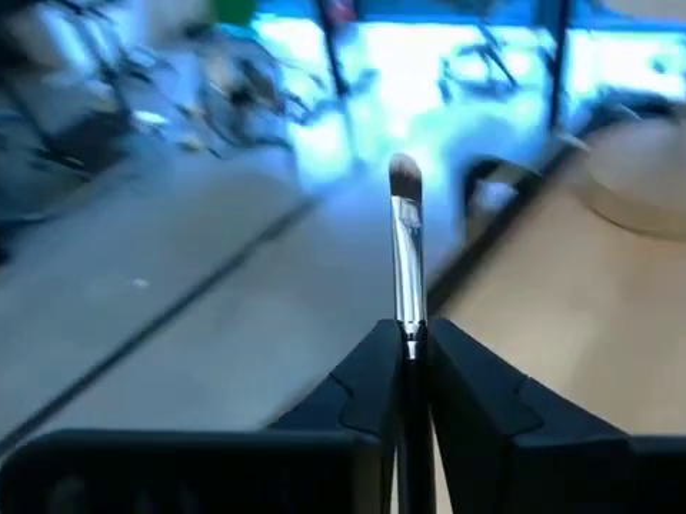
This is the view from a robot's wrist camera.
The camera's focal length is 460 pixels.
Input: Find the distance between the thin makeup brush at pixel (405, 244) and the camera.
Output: 111 millimeters
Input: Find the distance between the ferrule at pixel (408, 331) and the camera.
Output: 99 millimeters
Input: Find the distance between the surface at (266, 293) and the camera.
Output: 1737 millimeters
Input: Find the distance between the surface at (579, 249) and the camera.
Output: 388 millimeters
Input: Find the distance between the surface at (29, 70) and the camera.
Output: 3729 millimeters
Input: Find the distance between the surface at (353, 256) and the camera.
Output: 1811 millimeters
